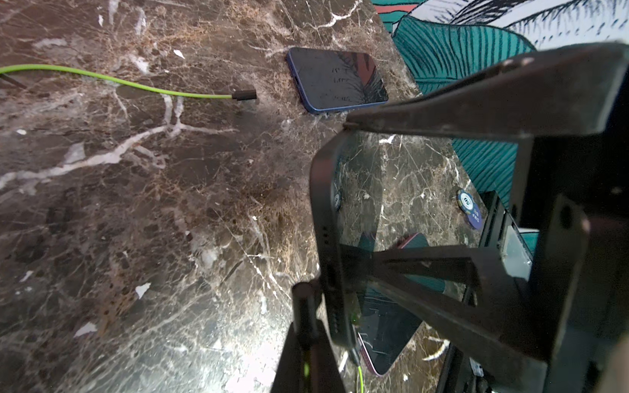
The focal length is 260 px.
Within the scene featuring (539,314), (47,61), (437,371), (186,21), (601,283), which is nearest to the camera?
(601,283)

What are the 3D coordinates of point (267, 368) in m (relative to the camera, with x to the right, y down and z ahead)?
(-0.033, 0.111, 0.180)

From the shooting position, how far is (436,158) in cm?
41.0

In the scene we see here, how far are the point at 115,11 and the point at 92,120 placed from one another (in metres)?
0.084

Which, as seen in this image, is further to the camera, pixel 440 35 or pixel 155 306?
pixel 440 35

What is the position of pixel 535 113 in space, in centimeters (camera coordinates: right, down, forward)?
(6.0, -2.1, 7.1)

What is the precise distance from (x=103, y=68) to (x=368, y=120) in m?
0.180

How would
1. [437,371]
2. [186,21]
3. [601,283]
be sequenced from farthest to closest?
1. [437,371]
2. [186,21]
3. [601,283]

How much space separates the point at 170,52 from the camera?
0.633 feet

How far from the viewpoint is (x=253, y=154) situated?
0.215 m

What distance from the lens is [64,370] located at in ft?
0.403

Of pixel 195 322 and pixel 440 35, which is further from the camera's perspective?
pixel 440 35

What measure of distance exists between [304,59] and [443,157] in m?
0.280

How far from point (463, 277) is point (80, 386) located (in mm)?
202

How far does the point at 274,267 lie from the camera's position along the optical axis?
0.201 meters

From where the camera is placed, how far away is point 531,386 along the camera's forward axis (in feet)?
0.317

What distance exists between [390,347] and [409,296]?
15.5 cm

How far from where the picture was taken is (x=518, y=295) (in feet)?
0.369

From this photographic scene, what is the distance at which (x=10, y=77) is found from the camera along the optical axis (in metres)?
0.134

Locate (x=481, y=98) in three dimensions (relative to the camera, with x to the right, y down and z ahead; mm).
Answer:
(50, -27, 77)

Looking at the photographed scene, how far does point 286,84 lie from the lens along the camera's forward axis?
0.258m

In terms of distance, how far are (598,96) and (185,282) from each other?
195 millimetres
